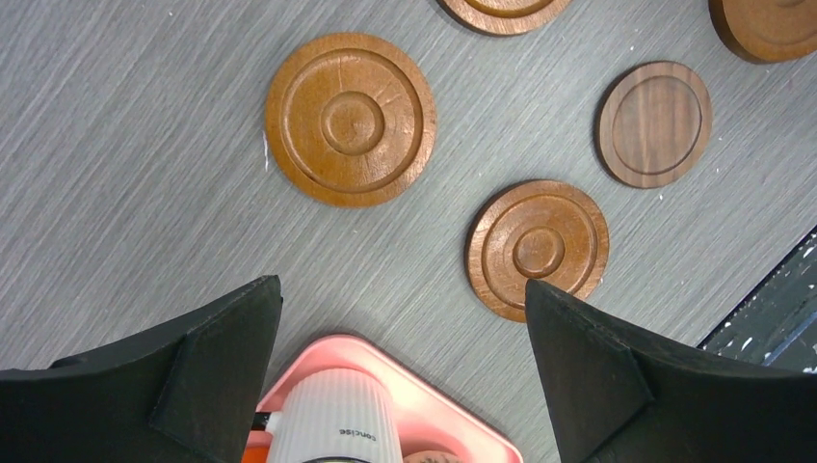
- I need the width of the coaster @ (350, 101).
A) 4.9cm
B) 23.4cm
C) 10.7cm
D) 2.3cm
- C
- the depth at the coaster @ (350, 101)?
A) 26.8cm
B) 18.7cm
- A
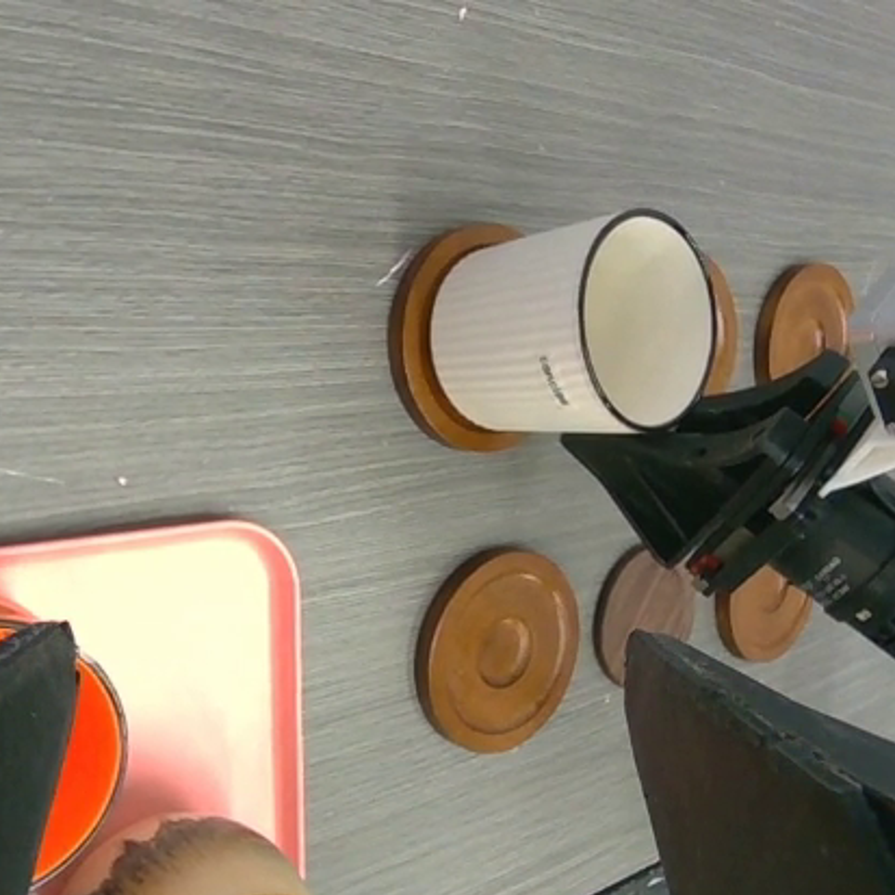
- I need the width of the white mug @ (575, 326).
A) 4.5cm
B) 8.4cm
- B
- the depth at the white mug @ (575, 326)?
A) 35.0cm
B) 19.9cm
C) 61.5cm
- A
